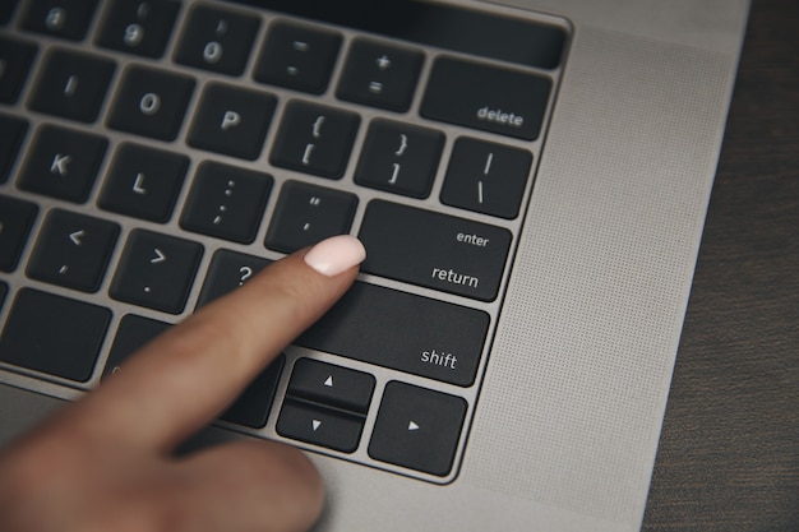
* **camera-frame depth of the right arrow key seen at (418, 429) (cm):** 23.1
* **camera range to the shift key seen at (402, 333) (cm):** 23.5
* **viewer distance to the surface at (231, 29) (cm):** 25.5
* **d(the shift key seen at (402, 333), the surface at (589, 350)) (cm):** 3.4
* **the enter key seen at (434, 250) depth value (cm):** 24.0
